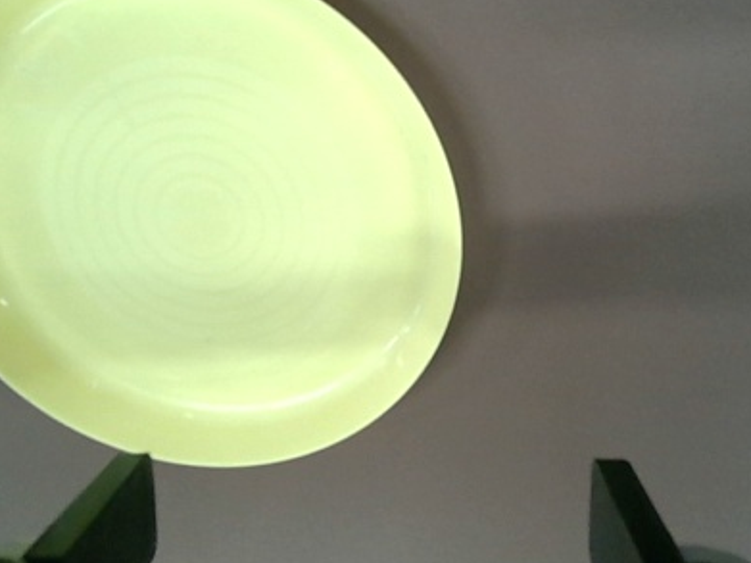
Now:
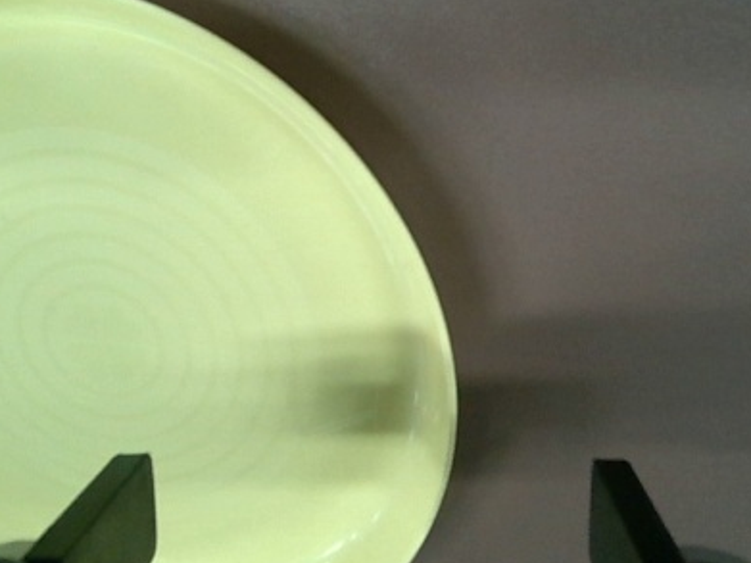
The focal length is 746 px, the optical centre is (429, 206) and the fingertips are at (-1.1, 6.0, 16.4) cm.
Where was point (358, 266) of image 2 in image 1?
[398, 171]
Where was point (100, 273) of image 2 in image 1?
[201, 165]
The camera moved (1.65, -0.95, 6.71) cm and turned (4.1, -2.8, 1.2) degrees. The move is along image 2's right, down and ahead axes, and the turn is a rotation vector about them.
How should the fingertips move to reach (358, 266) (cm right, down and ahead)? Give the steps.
Match in image 1: (398, 171)
Lens distortion: small
With the camera's turn undone = (398, 171) rotated by (-4.1, 2.8, -1.2) degrees = (434, 225)
Parallax in x = 434 - 358 = 76 px
Pixels from centre = 434 - 429 = 5 px
Depth = (focal length * move right - pixels from centre * move ahead) / parallax = (746 * 1.65 - 5 * 6.71) / 76 = (1230.9 - 33.55) / 76 = 1197.35 / 76 = 15.8 cm
Right of the camera = (x - centre x) * depth / focal length = (358 - 429) * 15.8 / 746 = -1.5 cm
Down from the camera = (y - centre y) * depth / focal length = (266 - 206) * 15.8 / 746 = 1.3 cm
Offset = (right, down, depth) - fingertips = (-1.5, 1.3, 15.8) - (-1.1, 6.0, 16.4) = (-0.4, -4.7, -0.6) cm
Would closing now pinch that exact spot? no
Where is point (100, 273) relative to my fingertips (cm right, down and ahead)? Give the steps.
Match in image 1: (201, 165)
Lens distortion: small
With the camera's turn undone = (201, 165) rotated by (-4.1, 2.8, -1.2) degrees = (240, 223)
Parallax in x = 240 - 100 = 140 px
Pixels from centre = 240 - 429 = -189 px
Depth = (focal length * move right - pixels from centre * move ahead) / parallax = (746 * 1.65 - (-189) * 6.71) / 140 = (1230.9 - (-1268.19)) / 140 = 2499.09 / 140 = 17.9 cm
Right of the camera = (x - centre x) * depth / focal length = (100 - 429) * 17.9 / 746 = -7.9 cm
Down from the camera = (y - centre y) * depth / focal length = (273 - 206) * 17.9 / 746 = 1.6 cm
Offset = (right, down, depth) - fingertips = (-7.9, 1.6, 17.9) - (-1.1, 6.0, 16.4) = (-6.8, -4.4, 1.5) cm
Would closing now pinch that exact spot? no
